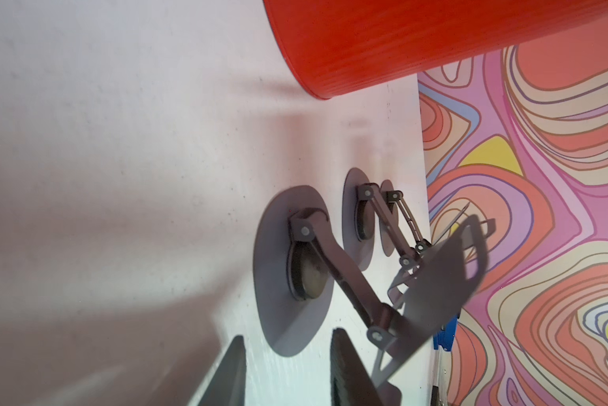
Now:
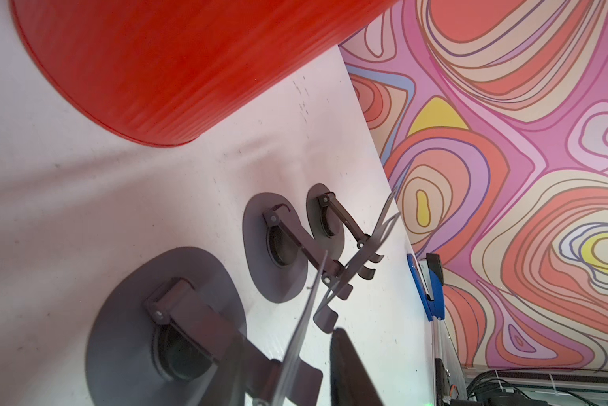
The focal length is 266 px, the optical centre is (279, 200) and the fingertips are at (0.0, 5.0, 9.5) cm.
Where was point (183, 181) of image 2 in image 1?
[318, 130]
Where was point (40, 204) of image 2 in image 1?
[249, 105]
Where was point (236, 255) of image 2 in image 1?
[336, 214]
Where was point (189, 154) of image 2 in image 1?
[324, 110]
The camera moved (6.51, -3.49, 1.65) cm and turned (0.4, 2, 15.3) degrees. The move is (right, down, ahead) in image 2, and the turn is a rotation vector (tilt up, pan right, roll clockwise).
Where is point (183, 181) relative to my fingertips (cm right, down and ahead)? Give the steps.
Match in image 1: (318, 130)
Lens distortion: small
Corrected for the turn = (318, 130) rotated by (-0.4, -2, -15.3) degrees = (289, 126)
Shift in x = 289 − 183 = 106 px
Pixels from centre = 289 − 279 = 10 px
Depth = (focal length × move right − pixels from centre × move ahead) ÷ shift = (266 × 6.51 − 10 × 1.65) ÷ 106 = (1731.66 − 16.5) ÷ 106 = 1715.16 ÷ 106 = 16.2 cm
Right of the camera = (x − centre x) × depth ÷ focal length = (183 − 279) × 16.2 ÷ 266 = -5.8 cm
Down from the camera = (y − centre y) × depth ÷ focal length = (181 − 200) × 16.2 ÷ 266 = -1.2 cm
Offset = (right, down, depth) − fingertips = (-5.8, -1.2, 16.2) − (0.0, 5.0, 9.5) = (-5.8, -6.2, 6.7) cm
Between the fingers? no
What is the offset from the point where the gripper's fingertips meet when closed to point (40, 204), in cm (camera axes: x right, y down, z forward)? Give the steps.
Match in image 1: (249, 105)
Lens distortion: small
Corrected for the turn = (249, 105) rotated by (-0.4, -2, -15.3) degrees = (216, 119)
Shift in x = 216 − 40 = 176 px
Pixels from centre = 216 − 279 = -63 px
Depth = (focal length × move right − pixels from centre × move ahead) ÷ shift = (266 × 6.51 − (-63) × 1.65) ÷ 176 = (1731.66 − (-103.95)) ÷ 176 = 1835.61 ÷ 176 = 10.4 cm
Right of the camera = (x − centre x) × depth ÷ focal length = (40 − 279) × 10.4 ÷ 266 = -9.3 cm
Down from the camera = (y − centre y) × depth ÷ focal length = (204 − 200) × 10.4 ÷ 266 = 0.2 cm
Offset = (right, down, depth) − fingertips = (-9.3, 0.2, 10.4) − (0.0, 5.0, 9.5) = (-9.3, -4.8, 0.9) cm
Between the fingers? no
